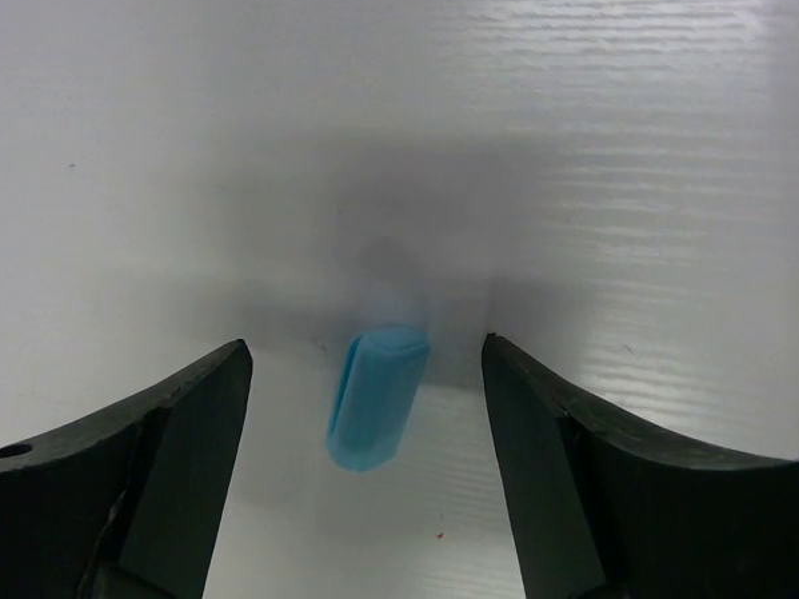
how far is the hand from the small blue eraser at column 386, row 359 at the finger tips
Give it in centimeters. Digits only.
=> 0.6
